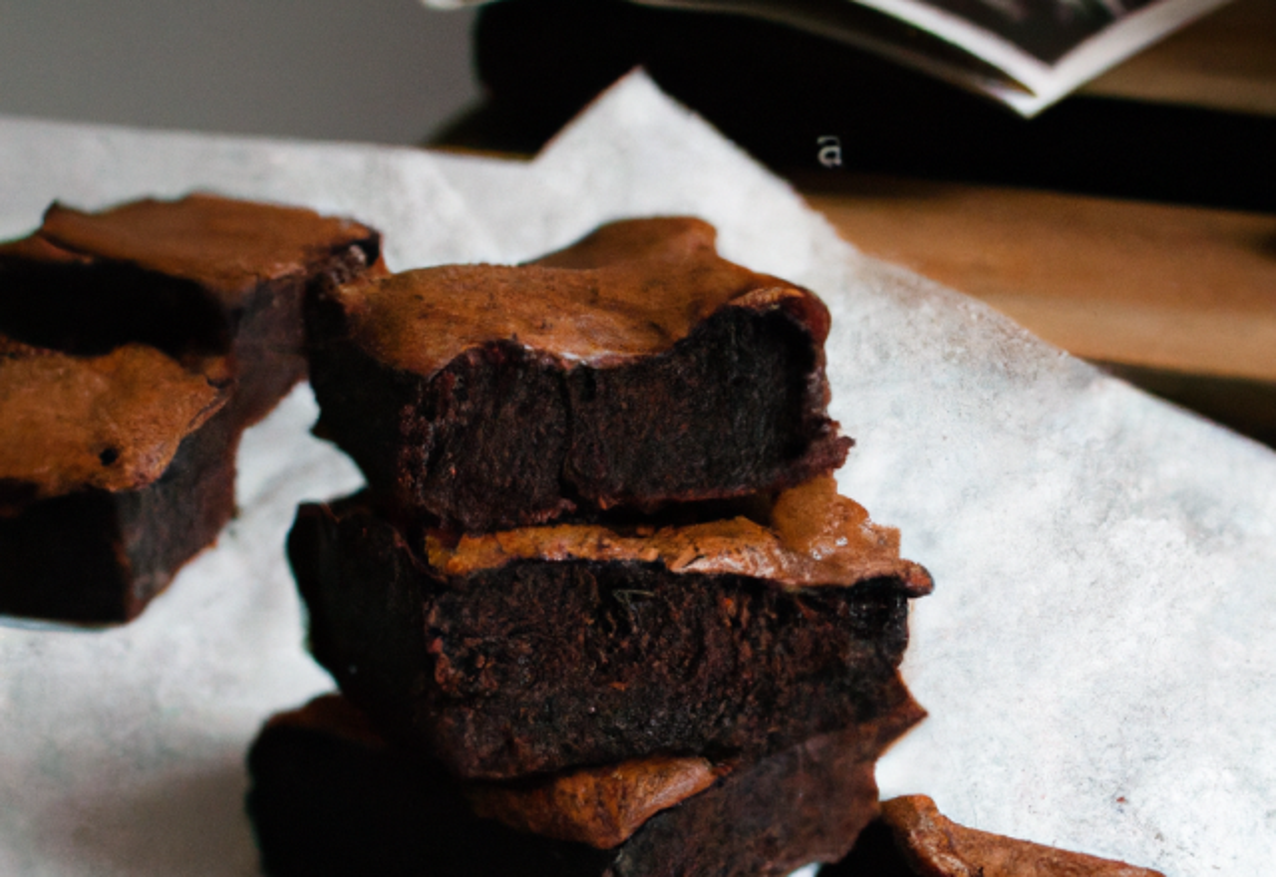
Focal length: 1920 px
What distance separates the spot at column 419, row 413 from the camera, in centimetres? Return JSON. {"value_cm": 19.1}
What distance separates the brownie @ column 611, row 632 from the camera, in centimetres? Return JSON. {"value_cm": 20.3}
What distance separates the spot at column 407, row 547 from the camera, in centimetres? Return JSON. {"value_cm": 20.0}
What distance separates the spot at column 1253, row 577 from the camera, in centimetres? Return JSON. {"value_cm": 19.7}
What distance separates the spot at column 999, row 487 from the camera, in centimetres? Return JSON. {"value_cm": 19.4}
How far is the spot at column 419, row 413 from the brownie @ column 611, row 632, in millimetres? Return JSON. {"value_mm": 32}
